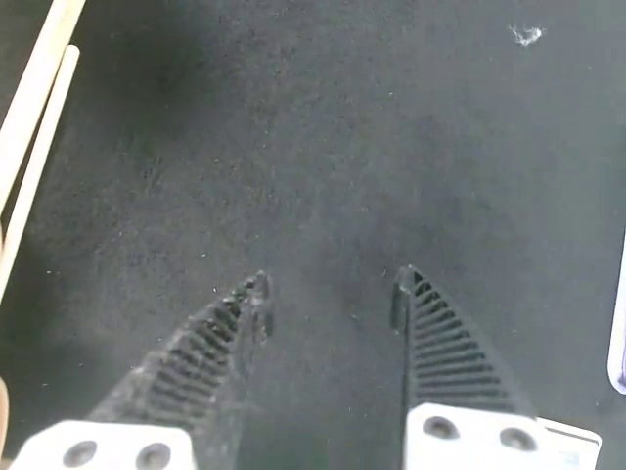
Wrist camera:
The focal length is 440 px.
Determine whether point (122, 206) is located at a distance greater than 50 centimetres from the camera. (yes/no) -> no
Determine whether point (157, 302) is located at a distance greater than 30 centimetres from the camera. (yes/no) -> no
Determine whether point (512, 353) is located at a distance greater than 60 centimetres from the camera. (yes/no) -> no
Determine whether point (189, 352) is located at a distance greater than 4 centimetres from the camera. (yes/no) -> yes
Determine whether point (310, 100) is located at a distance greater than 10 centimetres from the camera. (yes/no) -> yes
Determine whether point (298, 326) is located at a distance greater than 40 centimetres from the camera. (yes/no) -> no
